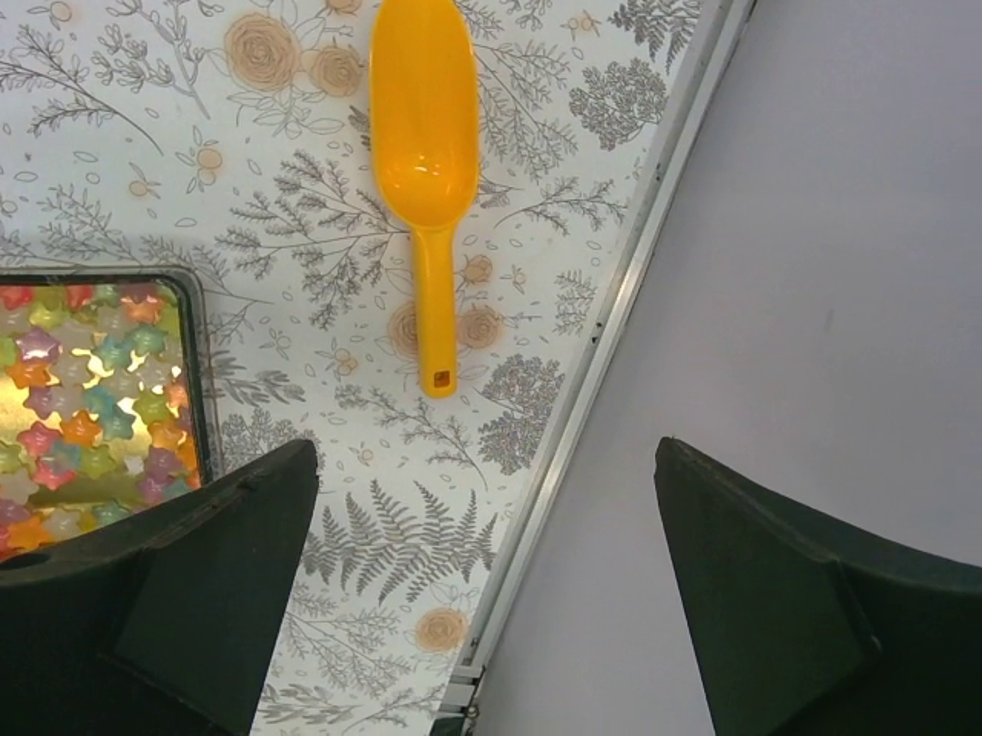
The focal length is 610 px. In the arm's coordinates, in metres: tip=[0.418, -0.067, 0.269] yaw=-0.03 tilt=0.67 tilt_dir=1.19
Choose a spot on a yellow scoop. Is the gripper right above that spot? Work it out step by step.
Yellow scoop: at (424, 69)
Where the gripper would land: (386, 310)
Error right in the image ≈ 0.020 m
Error up in the image ≈ 0.134 m
Image right, in the arm's axes = (cos(yaw), sin(yaw)) = (cos(-0.03), sin(-0.03)) = (1.000, -0.030)
Image up, in the arm's axes = (-sin(yaw), cos(yaw)) = (0.030, 1.000)
Move = error right * image right + error up * image up = 0.020 * (1.000, -0.030) + 0.134 * (0.030, 1.000) = (0.024, 0.133) m
Target = tip + move = (0.418, -0.067) + (0.024, 0.133) = (0.442, 0.066) m
Length of the move = sqrt(0.024^2 + 0.133^2) = 0.135 m
Lined up (within 0.02 m)? 0.135 >= 0.02, so no
